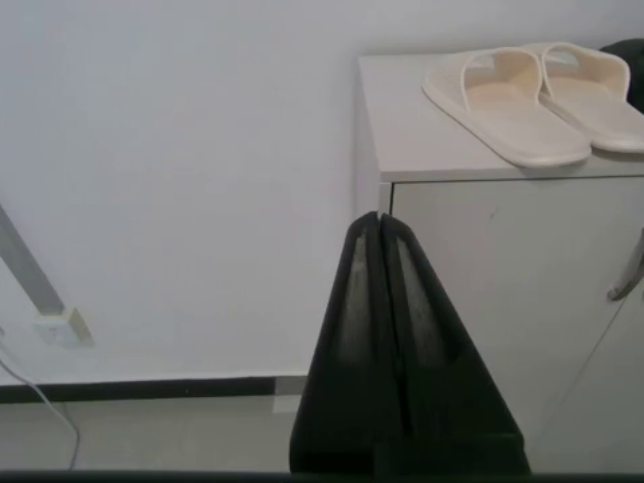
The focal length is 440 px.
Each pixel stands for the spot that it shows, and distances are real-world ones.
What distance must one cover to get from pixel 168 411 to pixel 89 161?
637 millimetres

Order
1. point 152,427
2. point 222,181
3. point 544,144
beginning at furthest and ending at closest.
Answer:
1. point 152,427
2. point 222,181
3. point 544,144

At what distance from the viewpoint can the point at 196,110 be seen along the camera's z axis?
63.7cm

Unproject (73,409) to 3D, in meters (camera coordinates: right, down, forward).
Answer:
(-0.589, 0.399, 1.052)

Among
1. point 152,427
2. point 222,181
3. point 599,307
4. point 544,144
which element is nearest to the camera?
point 544,144

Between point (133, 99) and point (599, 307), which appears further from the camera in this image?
point (133, 99)

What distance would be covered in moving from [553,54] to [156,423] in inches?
41.51

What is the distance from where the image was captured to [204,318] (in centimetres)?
90.9

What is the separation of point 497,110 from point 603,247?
0.553 ft

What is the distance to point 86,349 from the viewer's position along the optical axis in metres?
0.96

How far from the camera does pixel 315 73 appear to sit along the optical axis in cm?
60.7

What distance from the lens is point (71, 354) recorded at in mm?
973

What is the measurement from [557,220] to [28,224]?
79.5 centimetres

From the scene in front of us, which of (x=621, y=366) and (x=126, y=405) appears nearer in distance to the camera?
(x=621, y=366)

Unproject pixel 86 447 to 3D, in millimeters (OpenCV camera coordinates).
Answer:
(-527, 462, 991)

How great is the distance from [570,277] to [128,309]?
0.79 meters

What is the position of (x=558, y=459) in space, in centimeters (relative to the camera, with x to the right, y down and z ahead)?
(40.7, 37.6, 72.4)

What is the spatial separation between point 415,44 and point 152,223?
504mm

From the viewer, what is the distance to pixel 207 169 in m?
0.69

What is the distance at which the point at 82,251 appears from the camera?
79.3 cm

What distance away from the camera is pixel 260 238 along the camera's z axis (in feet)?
2.56

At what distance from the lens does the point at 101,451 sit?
986 mm
